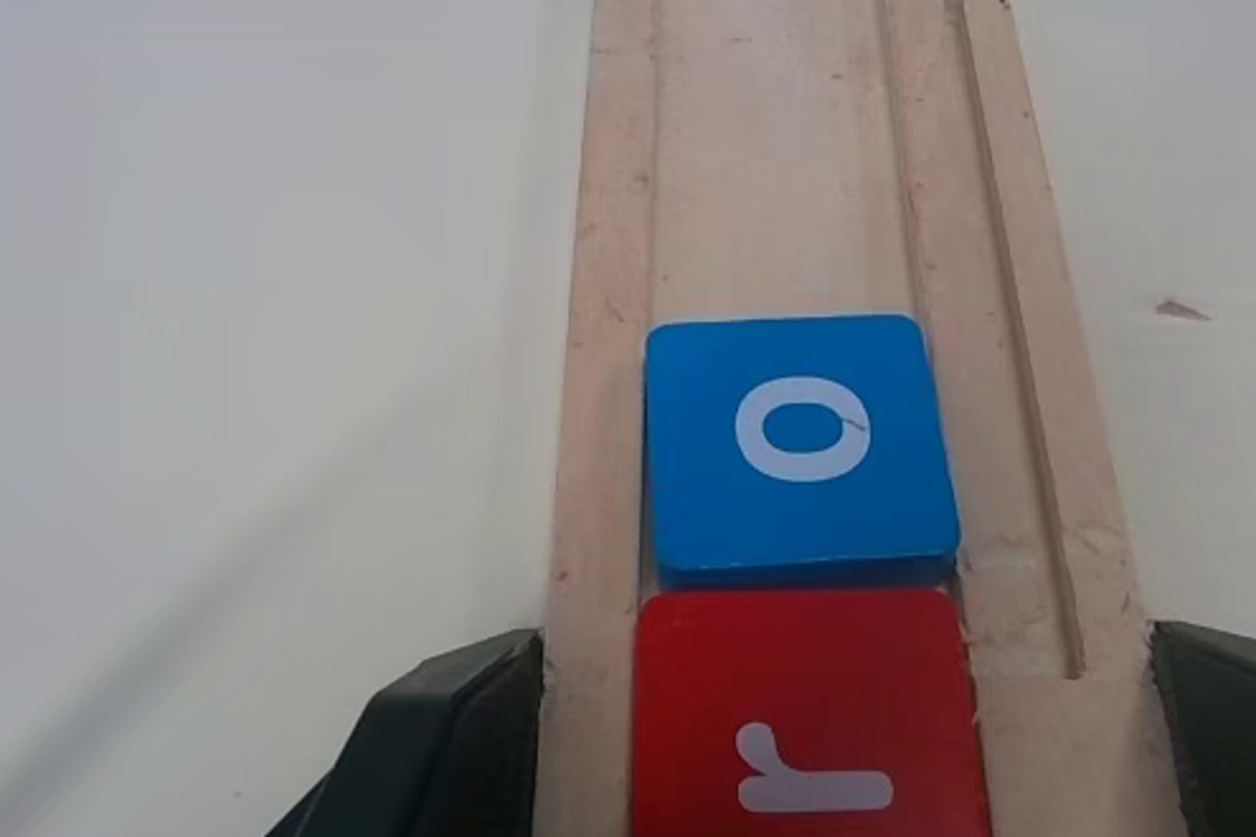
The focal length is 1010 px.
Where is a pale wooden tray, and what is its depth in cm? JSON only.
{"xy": [813, 140], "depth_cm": 13.4}
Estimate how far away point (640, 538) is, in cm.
10.4
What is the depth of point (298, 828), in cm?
6.9
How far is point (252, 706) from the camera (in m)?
0.107
